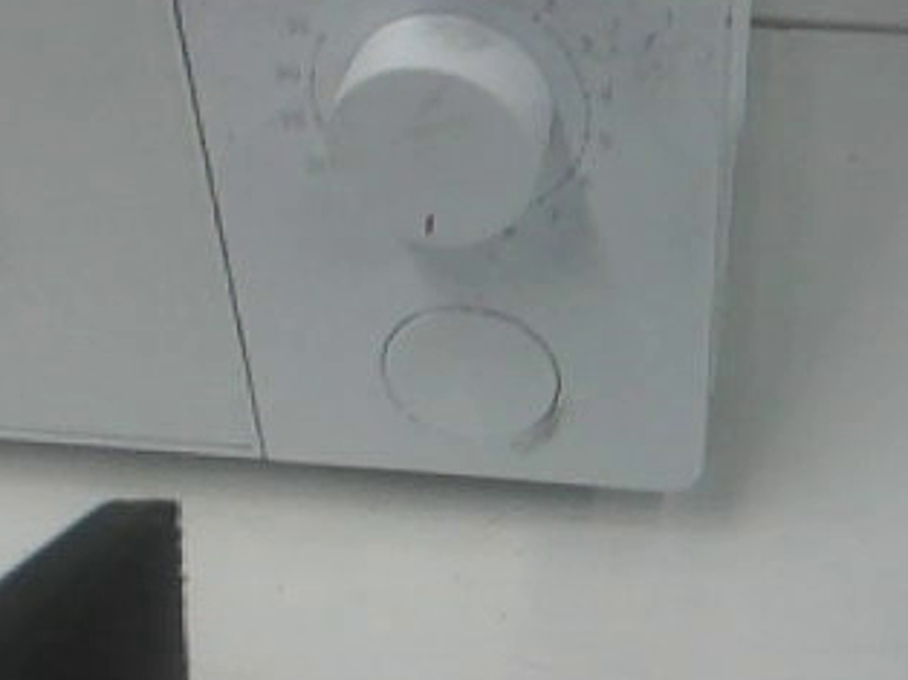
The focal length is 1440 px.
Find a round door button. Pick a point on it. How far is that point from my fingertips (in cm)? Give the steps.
Where the fingertips would meet: pixel (599, 601), depth ≈ 12.0 cm
Round door button: pixel (472, 371), depth ≈ 28.6 cm
Forward = object depth - fingertip depth = 28.6 - 12.0 = 16.6 cm
Right of the fingertips ≈ -2.5 cm
Down from the fingertips ≈ -0.2 cm
Straight-line distance = sqrt(forward^2 + right^2 + down^2) = sqrt(16.6^2 + (-2.5)^2 + (-0.2)^2) = 16.8 cm
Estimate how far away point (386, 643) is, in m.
0.290
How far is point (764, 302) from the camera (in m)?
0.386
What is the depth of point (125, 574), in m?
0.104
